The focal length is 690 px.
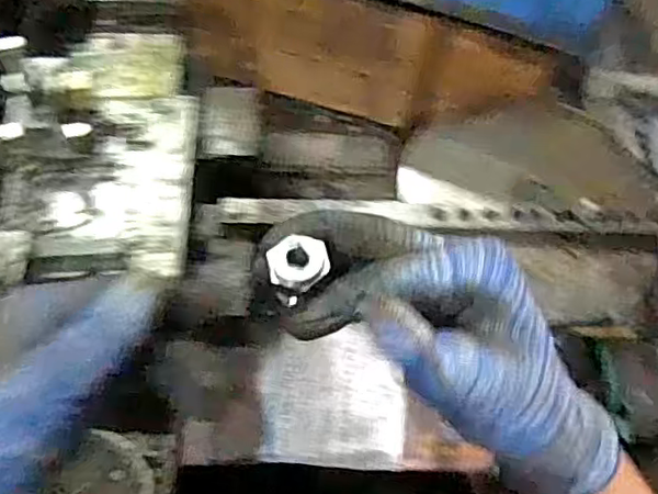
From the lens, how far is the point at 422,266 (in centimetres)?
26.3

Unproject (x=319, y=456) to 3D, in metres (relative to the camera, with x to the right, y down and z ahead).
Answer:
(-0.008, 0.172, 0.565)

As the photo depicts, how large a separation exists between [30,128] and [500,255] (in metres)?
0.304

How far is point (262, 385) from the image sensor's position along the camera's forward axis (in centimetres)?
55.9

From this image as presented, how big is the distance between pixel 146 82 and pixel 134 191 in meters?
0.122

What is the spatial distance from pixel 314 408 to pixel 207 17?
1.252ft

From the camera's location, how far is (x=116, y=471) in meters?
0.381

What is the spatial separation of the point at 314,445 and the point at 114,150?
28.4 cm

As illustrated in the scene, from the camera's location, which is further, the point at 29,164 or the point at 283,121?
the point at 283,121

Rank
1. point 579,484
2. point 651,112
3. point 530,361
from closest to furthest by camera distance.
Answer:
point 530,361
point 579,484
point 651,112

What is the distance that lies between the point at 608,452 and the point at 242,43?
53.6cm

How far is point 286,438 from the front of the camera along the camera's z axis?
0.563 m

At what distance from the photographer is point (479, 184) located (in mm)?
526

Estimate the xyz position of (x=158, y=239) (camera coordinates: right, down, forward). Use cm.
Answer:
(-10.5, -0.4, 42.0)

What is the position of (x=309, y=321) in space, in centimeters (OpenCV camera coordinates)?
(-0.7, 2.8, 25.9)

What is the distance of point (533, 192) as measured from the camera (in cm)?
51.9

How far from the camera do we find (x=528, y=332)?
254 mm

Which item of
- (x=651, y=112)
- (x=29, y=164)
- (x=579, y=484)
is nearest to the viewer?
(x=579, y=484)

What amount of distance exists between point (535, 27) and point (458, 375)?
38.0 centimetres

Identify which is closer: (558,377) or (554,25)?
(558,377)

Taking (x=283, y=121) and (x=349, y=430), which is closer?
(x=349, y=430)

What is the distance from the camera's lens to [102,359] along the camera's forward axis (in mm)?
257

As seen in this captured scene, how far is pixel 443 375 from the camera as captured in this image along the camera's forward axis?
0.230 m
